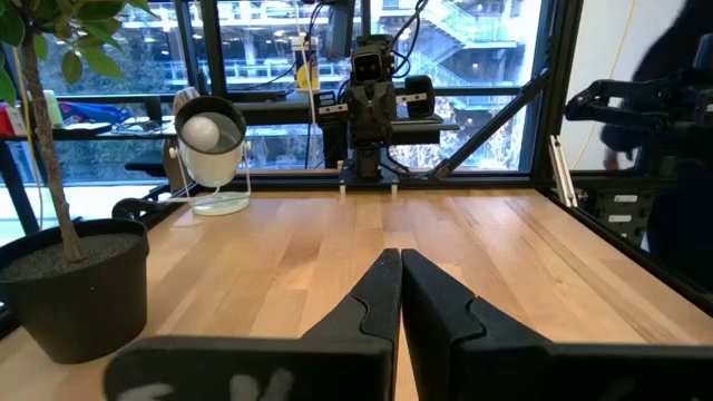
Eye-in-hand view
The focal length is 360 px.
### is pixel x=10, y=186 behind pixel x=75, y=247 depth-wise
(yes/no)
yes

### I need to know which is nearer the camera, pixel x=302, y=100 or pixel x=352, y=303. Reply in plain English.
In the comparison between pixel x=302, y=100 and pixel x=352, y=303, the closer to the camera is pixel x=352, y=303.

### Depth to pixel x=521, y=206, please. Reply in plain English.
Measured from the camera, pixel x=521, y=206 is 66.6 centimeters away.

### Give me the range from the camera to pixel x=35, y=69. Reply in plain English.
Along the camera's viewing axis, pixel x=35, y=69 is 28.5 centimeters out.

### Where along the depth axis is pixel x=256, y=328, counting from the camera? Reply in plain English.
The distance from the camera to pixel x=256, y=328 is 36.3 centimeters.

